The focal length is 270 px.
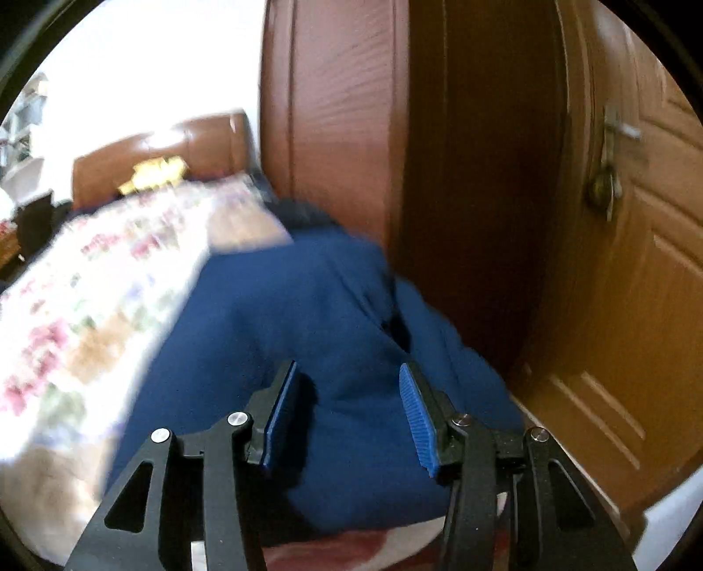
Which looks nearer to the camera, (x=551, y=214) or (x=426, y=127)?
(x=426, y=127)

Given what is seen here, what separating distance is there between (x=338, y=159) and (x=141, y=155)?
1748 mm

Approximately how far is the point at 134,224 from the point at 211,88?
4.632ft

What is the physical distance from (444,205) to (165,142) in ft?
6.36

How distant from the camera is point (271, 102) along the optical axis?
1.08 metres

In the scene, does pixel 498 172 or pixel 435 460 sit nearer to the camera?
pixel 435 460

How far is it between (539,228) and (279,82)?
44.64 inches

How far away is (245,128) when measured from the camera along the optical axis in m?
1.56

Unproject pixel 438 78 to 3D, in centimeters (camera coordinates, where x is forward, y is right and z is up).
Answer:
(28.5, 13.1, 32.3)

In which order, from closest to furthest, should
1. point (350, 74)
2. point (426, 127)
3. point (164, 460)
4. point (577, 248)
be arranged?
1. point (164, 460)
2. point (426, 127)
3. point (350, 74)
4. point (577, 248)

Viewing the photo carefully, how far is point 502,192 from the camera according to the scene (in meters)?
0.42

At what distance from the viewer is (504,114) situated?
346 millimetres

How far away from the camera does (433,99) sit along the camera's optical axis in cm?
30.0

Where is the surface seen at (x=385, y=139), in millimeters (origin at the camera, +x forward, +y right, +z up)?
(363, 57, 245)

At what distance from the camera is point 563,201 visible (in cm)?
48.2

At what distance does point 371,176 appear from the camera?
42.6 cm

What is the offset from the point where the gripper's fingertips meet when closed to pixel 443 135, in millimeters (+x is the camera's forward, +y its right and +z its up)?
(204, 138, 278)

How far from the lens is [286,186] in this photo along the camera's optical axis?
40.18 inches

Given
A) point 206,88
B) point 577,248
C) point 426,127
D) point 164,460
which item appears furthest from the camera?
point 206,88

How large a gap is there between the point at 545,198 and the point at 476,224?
9.68 inches

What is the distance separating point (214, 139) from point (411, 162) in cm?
178.5

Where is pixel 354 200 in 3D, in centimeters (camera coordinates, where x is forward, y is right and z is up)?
(50.5, 1.1, 19.0)

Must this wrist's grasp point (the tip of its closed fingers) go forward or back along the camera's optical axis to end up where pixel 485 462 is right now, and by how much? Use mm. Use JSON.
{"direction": "back", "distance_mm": 73}

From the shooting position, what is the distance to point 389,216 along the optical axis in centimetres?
40.3

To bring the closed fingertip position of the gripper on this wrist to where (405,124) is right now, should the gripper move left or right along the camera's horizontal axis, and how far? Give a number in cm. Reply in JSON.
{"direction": "right", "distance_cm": 7.7}

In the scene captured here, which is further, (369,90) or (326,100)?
(326,100)

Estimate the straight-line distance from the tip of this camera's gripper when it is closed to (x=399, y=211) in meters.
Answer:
0.31
